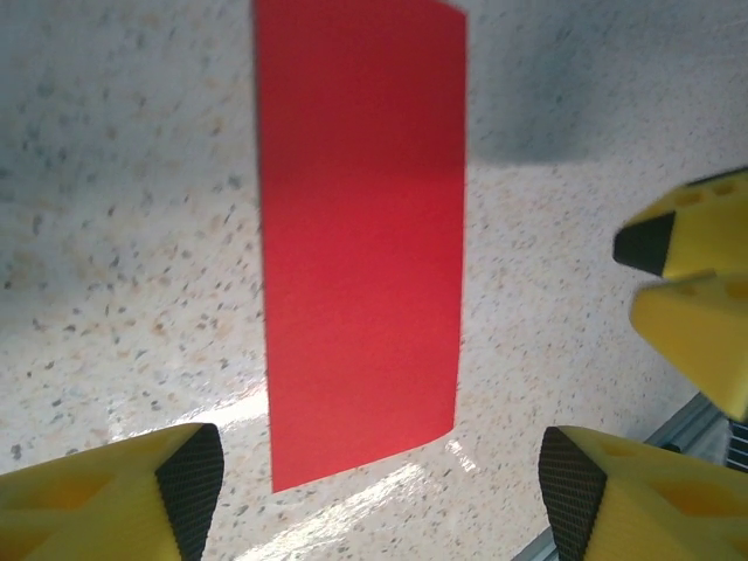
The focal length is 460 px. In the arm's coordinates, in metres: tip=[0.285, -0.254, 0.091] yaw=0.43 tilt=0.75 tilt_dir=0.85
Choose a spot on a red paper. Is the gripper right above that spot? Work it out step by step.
Red paper: pixel (362, 76)
Spot straight below the gripper: (228, 346)
Gap right in the picture ≈ 0.056 m
Gap up in the picture ≈ 0.094 m
Picture right, in the arm's axes = (cos(yaw), sin(yaw)) = (cos(0.43), sin(0.43)) = (0.909, 0.417)
Picture up, in the arm's axes = (-sin(yaw), cos(yaw)) = (-0.417, 0.909)
Move = gap right · picture right + gap up · picture up = 0.056 · (0.909, 0.417) + 0.094 · (-0.417, 0.909) = (0.012, 0.109) m
New position = tip + move = (0.285, -0.254) + (0.012, 0.109) = (0.297, -0.145) m
Length of the move = √(0.012² + 0.109²) = 0.110 m
Lined up (within 0.02 m)? 0.110 ≥ 0.02, so no
